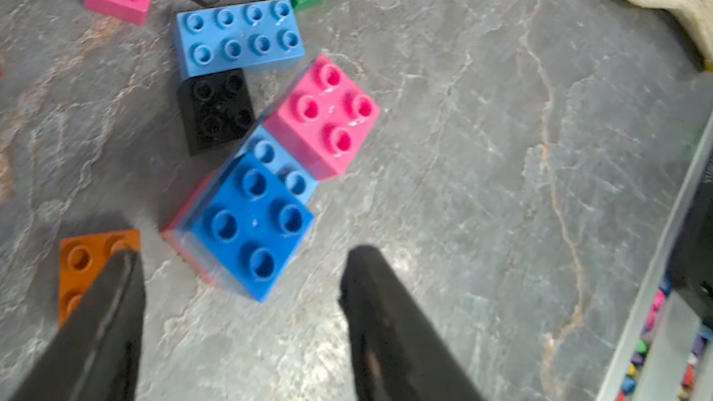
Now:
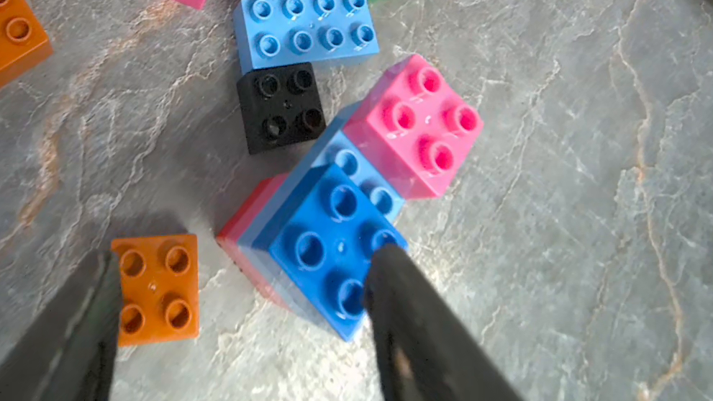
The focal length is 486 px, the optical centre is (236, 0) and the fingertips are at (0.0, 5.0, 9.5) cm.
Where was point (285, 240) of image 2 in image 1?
[204, 220]
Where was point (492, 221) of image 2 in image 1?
[413, 200]
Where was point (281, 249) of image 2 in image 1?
[202, 228]
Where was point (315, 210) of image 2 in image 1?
[231, 192]
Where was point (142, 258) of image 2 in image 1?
[88, 253]
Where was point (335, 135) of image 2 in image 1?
[256, 129]
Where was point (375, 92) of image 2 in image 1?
[289, 89]
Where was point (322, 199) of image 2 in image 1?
[237, 183]
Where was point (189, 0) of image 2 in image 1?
[131, 17]
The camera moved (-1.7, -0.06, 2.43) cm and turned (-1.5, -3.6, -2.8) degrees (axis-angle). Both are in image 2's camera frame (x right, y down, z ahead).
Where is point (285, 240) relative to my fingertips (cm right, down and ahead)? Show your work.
In image 1: (204, 220)
Lens distortion: small
With the camera's turn undone = (204, 220) rotated by (1.5, 3.6, 2.8) degrees = (225, 203)
Shift in x = 225 - 285 = -60 px
Pixels from centre = 225 - 236 = -11 px
Depth = (focal length × move right - pixels from centre × move ahead) / shift = (486 × (-1.7) - (-11) × 2.43) / (-60) = (-826.2 - (-26.73)) / (-60) = -799.47 / (-60) = 13.3 cm
Right of the camera ≈ 1.3 cm
Down from the camera ≈ 6.1 cm
Offset = (right, down, depth) - fingertips = (1.3, 6.1, 13.3) - (0.0, 5.0, 9.5) = (1.3, 1.1, 3.8) cm
Between the fingers? no
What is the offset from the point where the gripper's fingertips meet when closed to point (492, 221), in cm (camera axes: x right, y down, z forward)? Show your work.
In image 1: (413, 200)
Lens distortion: small
With the camera's turn undone = (413, 200) rotated by (1.5, 3.6, 2.8) degrees = (436, 199)
Shift in x = 436 - 492 = -56 px
Pixels from centre = 436 - 236 = 200 px
Depth = (focal length × move right - pixels from centre × move ahead) / shift = (486 × (-1.7) - 200 × 2.43) / (-56) = (-826.2 - 486) / (-56) = -1312.2 / (-56) = 23.4 cm
Right of the camera ≈ 12.3 cm
Down from the camera ≈ 9.9 cm
Offset = (right, down, depth) - fingertips = (12.3, 9.9, 23.4) - (0.0, 5.0, 9.5) = (12.3, 4.9, 13.9) cm
Between the fingers? no
